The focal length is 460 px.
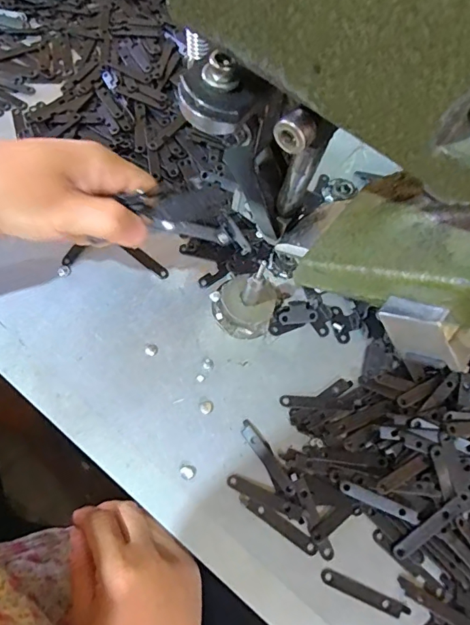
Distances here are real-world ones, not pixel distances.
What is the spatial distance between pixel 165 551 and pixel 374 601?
0.434 feet

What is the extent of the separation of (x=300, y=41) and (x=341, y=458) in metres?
0.27

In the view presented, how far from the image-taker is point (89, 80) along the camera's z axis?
402 millimetres

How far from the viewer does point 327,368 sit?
1.121 ft

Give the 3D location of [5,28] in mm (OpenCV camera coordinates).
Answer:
(-217, -268, 415)

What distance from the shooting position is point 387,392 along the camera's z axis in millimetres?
333

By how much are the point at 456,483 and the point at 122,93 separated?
0.40 meters

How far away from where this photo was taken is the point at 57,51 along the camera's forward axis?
1.356 ft

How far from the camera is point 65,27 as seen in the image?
424mm

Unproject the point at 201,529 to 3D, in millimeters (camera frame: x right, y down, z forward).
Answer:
(-22, 137, 297)

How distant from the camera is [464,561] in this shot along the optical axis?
30.4cm

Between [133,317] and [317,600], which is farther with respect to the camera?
[133,317]

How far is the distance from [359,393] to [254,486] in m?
0.10

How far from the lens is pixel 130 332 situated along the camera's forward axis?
1.094ft

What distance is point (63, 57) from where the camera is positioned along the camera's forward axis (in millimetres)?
412

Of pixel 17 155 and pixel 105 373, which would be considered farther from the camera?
pixel 105 373

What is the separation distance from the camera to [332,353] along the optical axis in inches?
13.62

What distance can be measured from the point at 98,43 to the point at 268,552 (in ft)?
1.47

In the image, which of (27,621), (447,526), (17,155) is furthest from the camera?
(447,526)

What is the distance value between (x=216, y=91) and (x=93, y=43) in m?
0.35

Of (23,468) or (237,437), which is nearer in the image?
(237,437)

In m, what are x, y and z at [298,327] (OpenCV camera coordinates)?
(0.047, 0.011, 0.349)

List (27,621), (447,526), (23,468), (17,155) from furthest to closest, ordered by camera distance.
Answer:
(23,468), (447,526), (27,621), (17,155)
